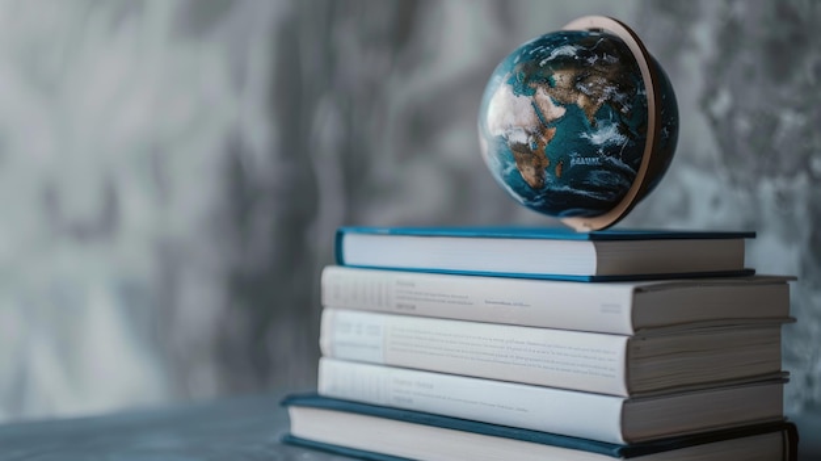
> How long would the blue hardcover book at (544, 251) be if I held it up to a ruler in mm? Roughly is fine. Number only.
218
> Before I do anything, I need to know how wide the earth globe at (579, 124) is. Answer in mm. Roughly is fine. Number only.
105
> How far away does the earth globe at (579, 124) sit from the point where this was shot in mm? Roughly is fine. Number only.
913
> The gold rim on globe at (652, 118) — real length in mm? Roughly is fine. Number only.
104
